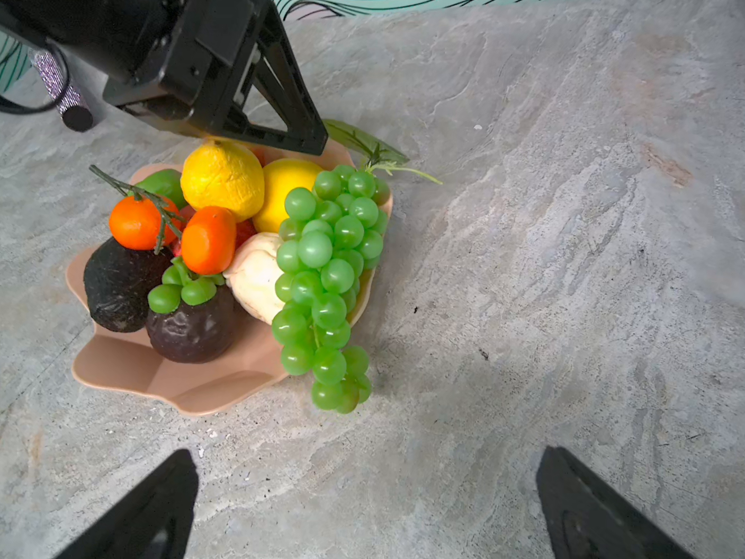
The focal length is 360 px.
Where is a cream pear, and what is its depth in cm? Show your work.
Position in the image: (256, 275)
Edges: (253, 237), (255, 317)
Size in pixels = √((255 − 253)² + (317 − 237)²) = 80 px
Physical size ≈ 5.3 cm
Depth = focal length × physical size ÷ size in pixels = 360 × 5.3 ÷ 80 = 23.9 cm
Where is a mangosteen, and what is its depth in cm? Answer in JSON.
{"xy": [190, 325], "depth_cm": 23.3}
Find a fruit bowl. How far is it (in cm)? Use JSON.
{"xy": [196, 390], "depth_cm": 22.8}
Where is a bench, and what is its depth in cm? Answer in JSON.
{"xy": [558, 226], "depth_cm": 30.5}
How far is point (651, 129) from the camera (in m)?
0.344
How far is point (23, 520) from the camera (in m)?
0.252
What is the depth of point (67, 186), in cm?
44.9
